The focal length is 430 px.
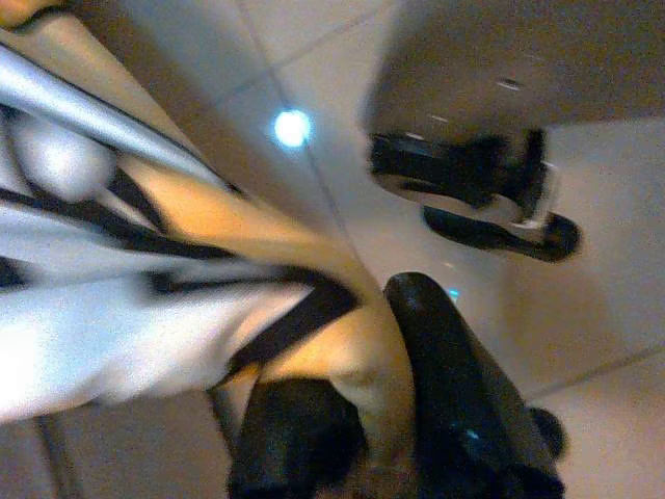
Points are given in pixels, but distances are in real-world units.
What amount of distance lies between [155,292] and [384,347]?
0.038 m

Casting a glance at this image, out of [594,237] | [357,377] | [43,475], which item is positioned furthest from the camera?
[594,237]

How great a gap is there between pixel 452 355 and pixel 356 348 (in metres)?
0.016

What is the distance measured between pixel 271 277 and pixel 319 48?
2.085ft

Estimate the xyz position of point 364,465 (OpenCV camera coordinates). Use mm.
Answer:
(4, 31, 62)

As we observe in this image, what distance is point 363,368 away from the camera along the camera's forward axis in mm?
60

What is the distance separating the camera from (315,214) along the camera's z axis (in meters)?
0.608

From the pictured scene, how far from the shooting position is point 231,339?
0.068 metres

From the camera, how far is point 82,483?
0.357 metres

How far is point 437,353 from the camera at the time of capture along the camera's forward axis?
0.217 ft

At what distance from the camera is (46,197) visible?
0.073 m

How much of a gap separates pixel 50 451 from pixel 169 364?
0.376 meters

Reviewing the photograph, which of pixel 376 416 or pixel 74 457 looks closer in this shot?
pixel 376 416

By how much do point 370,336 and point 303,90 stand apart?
0.615 m

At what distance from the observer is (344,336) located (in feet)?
0.204

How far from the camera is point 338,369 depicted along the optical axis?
6.1 cm

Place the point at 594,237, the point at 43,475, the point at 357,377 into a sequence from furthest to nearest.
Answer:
1. the point at 594,237
2. the point at 43,475
3. the point at 357,377

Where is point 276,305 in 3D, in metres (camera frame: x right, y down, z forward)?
(-0.009, 0.008, 0.066)

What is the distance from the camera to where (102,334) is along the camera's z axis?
0.227 feet

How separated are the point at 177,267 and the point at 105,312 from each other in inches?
0.56

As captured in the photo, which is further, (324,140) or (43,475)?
(324,140)

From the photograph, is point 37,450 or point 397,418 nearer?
point 397,418

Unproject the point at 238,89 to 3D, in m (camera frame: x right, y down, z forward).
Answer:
(-0.151, -0.248, 0.652)
